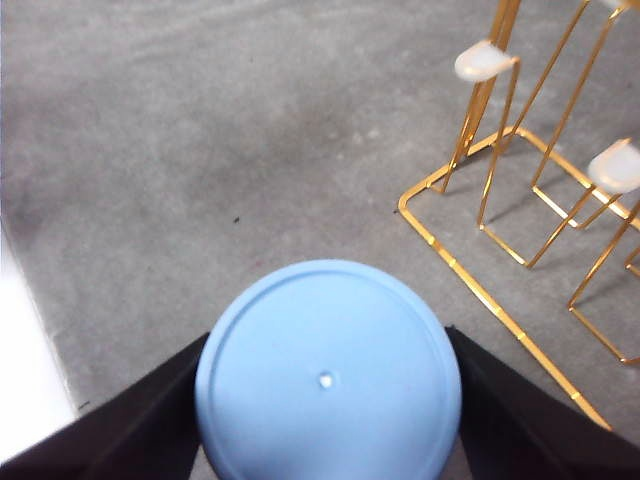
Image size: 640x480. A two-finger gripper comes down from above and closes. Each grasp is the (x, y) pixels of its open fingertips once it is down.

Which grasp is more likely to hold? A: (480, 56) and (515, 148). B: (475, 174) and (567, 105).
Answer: A

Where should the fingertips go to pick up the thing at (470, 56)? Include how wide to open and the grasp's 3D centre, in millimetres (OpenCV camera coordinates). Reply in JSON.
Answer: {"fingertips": [[441, 63], [531, 136]], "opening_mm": 66, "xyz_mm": [81, -73, 236]}

